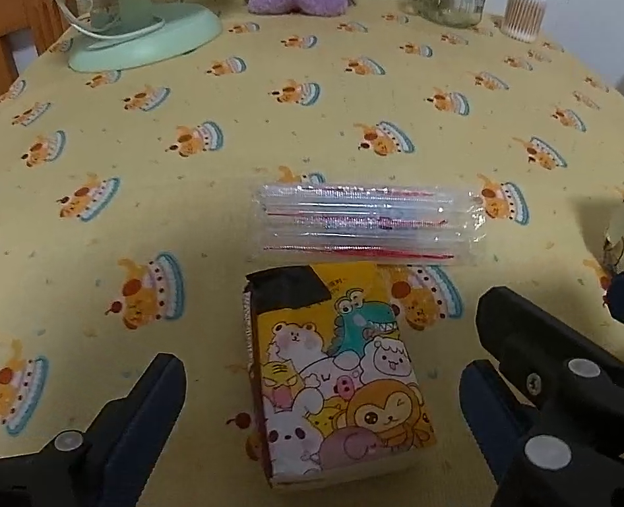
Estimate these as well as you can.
### Give me the range from the camera to point x=100, y=366. [mm] Number only.
141

### What is the true 3D distance from point x=473, y=324 to point x=421, y=86? [mm] Number only.
220

### Does point x=101, y=24 lie farther from the camera than point x=17, y=153?
Yes.

### From where the camera sits, does point x=406, y=172 lie nearer than point x=331, y=235?
No.

